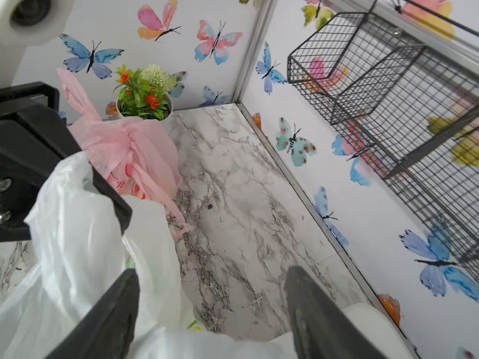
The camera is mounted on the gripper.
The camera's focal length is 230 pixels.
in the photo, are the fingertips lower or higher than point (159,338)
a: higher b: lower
a

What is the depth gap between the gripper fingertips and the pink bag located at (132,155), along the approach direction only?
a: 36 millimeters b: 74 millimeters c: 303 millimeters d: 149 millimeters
c

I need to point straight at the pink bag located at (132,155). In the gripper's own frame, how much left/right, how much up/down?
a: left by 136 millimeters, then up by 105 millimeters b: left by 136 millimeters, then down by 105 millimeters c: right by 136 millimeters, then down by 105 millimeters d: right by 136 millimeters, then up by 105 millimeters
b

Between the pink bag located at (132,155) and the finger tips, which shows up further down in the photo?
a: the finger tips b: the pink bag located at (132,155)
a

